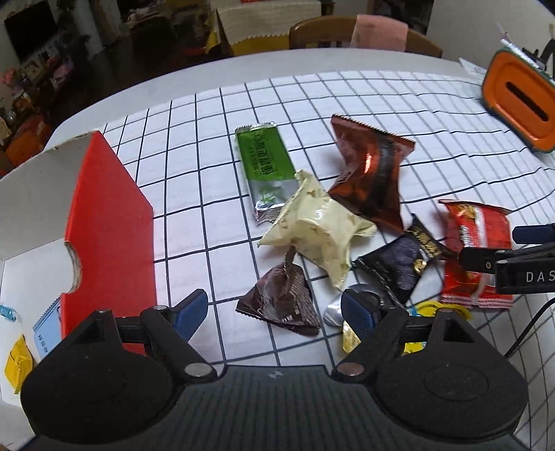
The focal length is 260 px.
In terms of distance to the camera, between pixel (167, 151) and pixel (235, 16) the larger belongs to pixel (235, 16).
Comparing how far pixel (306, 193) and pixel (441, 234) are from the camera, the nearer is pixel (306, 193).
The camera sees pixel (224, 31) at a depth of 1.358 m.
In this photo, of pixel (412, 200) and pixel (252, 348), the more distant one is pixel (412, 200).
